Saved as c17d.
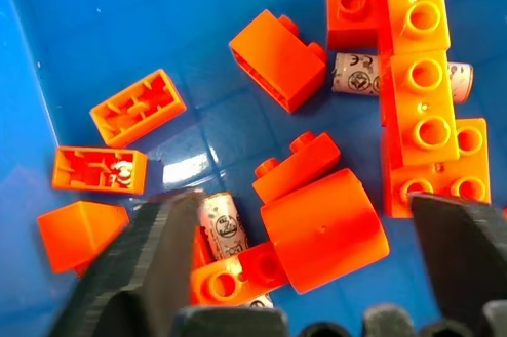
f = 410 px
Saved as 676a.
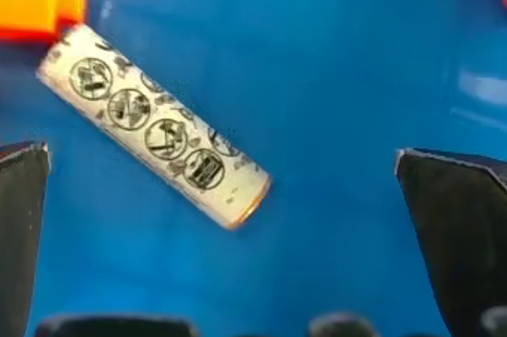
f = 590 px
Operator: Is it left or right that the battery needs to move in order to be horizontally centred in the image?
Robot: right
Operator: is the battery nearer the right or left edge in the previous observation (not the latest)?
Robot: right
